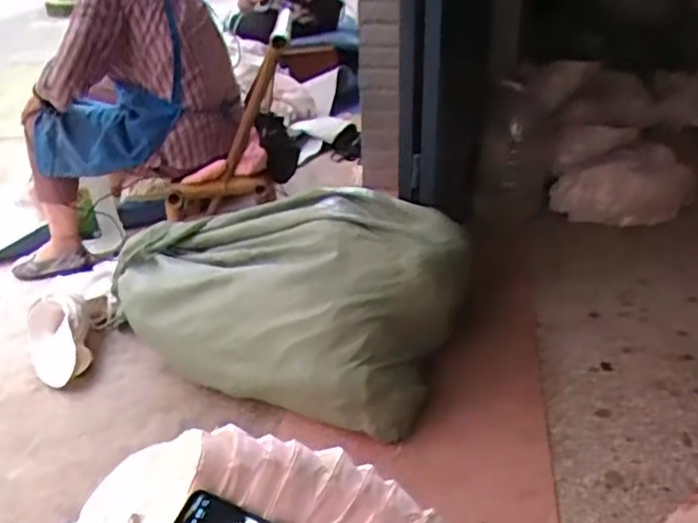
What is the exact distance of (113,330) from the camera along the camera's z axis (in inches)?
64.61

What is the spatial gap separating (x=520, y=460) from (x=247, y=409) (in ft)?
1.86

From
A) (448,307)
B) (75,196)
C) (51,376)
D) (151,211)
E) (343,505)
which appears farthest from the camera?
(151,211)

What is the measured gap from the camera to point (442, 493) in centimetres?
115.7

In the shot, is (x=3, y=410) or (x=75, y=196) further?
(x=75, y=196)

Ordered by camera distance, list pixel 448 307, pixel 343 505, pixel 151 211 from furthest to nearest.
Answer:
1. pixel 151 211
2. pixel 448 307
3. pixel 343 505

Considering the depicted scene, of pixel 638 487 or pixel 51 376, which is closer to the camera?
pixel 638 487

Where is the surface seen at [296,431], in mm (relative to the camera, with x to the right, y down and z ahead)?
(-109, 352, 1342)

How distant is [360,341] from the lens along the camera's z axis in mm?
1225

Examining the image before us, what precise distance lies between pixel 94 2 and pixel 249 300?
882 millimetres

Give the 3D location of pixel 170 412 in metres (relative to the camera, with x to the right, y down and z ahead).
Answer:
(-0.396, 0.334, 1.438)

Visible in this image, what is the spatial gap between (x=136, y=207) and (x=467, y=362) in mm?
1404

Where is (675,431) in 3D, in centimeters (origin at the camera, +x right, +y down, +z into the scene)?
(61.9, 32.2, 122.6)

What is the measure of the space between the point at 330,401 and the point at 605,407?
22.00 inches

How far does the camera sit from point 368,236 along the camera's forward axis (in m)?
1.25

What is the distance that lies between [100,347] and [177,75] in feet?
2.34

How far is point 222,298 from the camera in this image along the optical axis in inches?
51.30

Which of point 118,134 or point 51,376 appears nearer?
point 51,376

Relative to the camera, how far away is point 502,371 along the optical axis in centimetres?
139.7

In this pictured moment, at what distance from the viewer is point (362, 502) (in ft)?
2.01

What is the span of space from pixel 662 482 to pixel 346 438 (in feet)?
1.88

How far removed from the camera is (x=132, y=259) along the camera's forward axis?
1439 mm

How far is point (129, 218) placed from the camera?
92.70 inches
